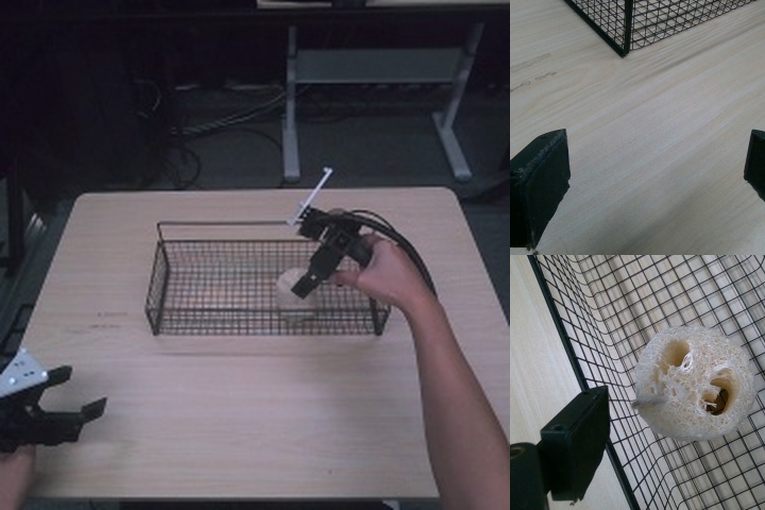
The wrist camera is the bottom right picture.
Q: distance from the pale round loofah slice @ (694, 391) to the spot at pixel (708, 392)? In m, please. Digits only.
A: 0.007
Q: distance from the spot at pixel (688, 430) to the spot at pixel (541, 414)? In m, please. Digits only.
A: 0.163
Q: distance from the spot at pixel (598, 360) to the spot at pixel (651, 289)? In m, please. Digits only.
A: 0.080
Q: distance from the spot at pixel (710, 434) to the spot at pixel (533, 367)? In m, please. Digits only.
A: 0.186
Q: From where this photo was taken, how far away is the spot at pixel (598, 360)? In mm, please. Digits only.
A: 214
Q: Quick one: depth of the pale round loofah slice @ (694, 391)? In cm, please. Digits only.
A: 10.9
